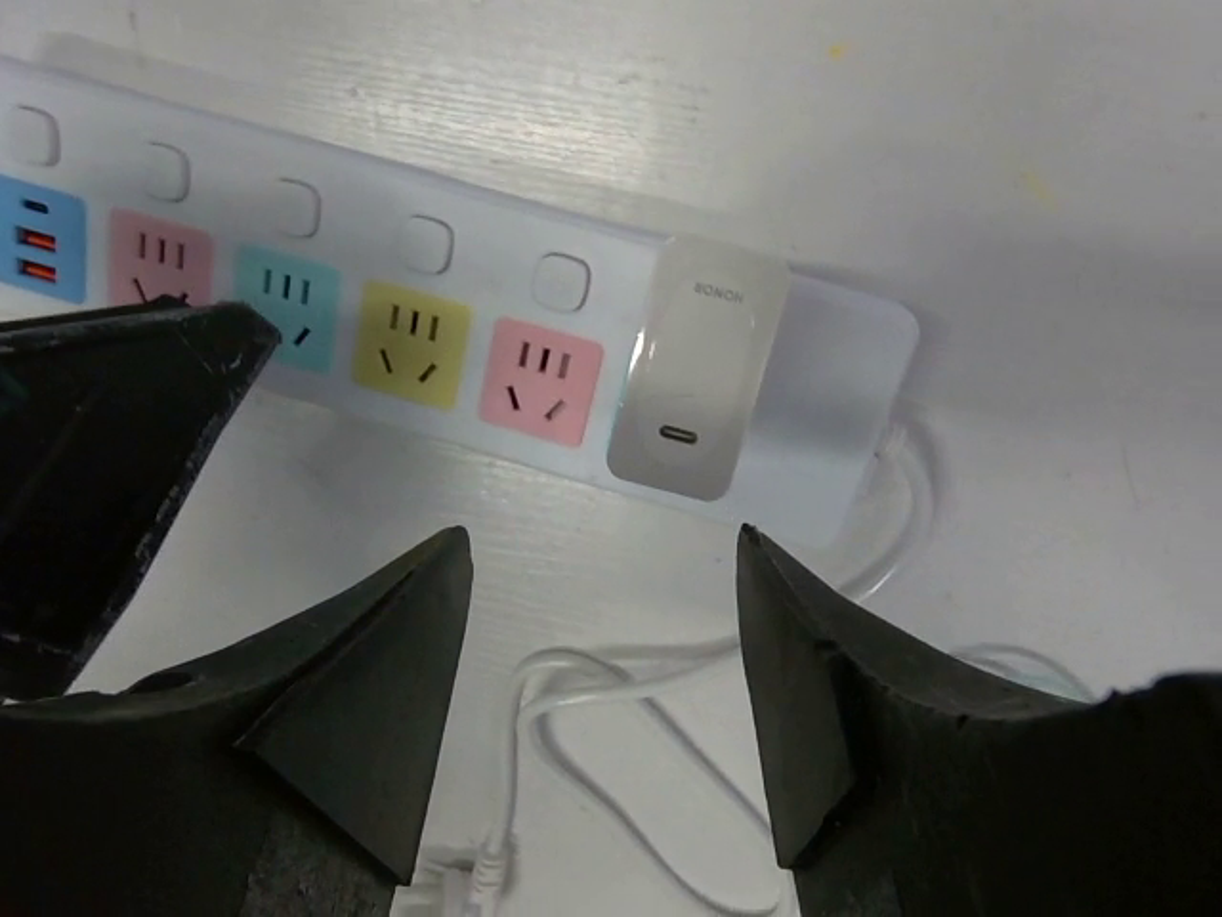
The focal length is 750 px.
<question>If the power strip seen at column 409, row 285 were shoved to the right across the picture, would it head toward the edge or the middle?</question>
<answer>the middle</answer>
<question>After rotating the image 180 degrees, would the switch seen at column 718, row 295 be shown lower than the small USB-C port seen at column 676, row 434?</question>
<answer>yes</answer>
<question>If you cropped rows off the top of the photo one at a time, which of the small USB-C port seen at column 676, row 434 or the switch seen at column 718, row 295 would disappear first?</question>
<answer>the switch</answer>
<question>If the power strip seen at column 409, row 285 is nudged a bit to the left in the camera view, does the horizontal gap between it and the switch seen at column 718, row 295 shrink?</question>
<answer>no</answer>
